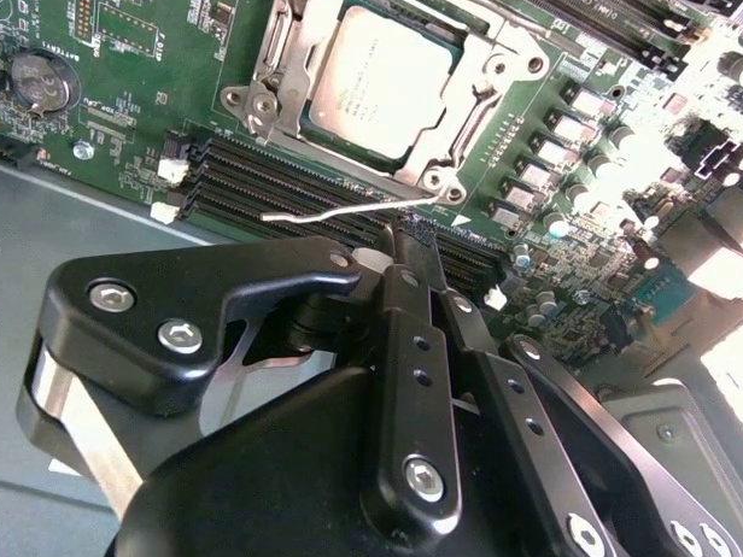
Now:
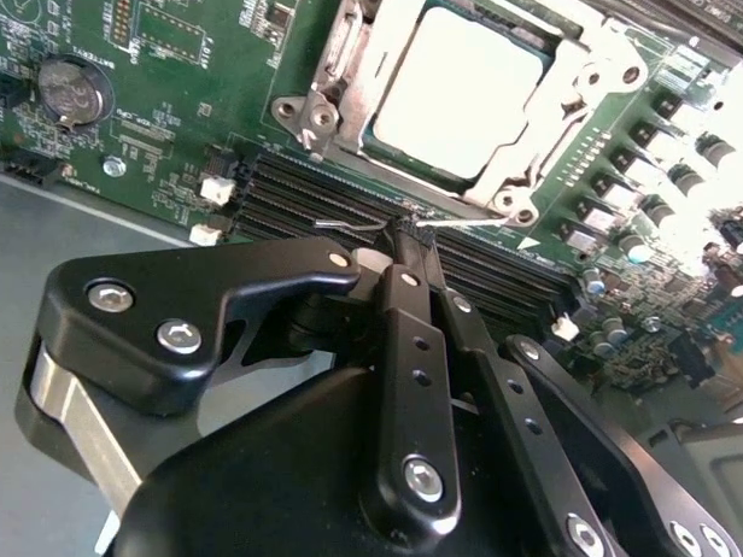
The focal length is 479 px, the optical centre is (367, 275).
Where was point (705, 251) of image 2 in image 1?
[621, 227]
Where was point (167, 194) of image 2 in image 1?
[132, 176]
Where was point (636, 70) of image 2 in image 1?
[539, 61]
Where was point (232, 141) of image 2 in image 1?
[187, 127]
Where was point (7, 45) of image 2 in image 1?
out of view
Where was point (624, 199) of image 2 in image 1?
[539, 178]
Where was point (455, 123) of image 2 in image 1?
[380, 109]
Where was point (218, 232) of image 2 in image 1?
[176, 208]
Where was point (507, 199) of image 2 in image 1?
[434, 178]
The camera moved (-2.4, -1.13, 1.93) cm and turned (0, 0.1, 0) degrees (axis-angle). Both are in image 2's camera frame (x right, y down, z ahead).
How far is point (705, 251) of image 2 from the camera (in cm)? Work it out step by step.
Match in image 1: (621, 227)
Lens distortion: small
With the camera's turn undone = (621, 227) rotated by (0, -0.1, 0) degrees = (620, 227)
Disparity in x = 620 - 705 = -85 px
Pixels from centre = 620 - 367 = 253 px
Depth = (focal length * move right - pixels from centre * move ahead) / disparity = (479 * (-2.4) - 253 * 1.93) / (-85) = (-1149.6 - 488.29) / (-85) = -1637.89 / (-85) = 19.3 cm
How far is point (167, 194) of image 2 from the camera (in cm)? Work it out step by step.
Match in image 1: (132, 176)
Lens distortion: small
With the camera's turn undone = (132, 176) rotated by (0, -0.1, 0) degrees = (131, 176)
Disparity in x = 131 - 167 = -36 px
Pixels from centre = 131 - 367 = -236 px
Depth = (focal length * move right - pixels from centre * move ahead) / disparity = (479 * (-2.4) - (-236) * 1.93) / (-36) = (-1149.6 - (-455.48)) / (-36) = -694.12 / (-36) = 19.3 cm
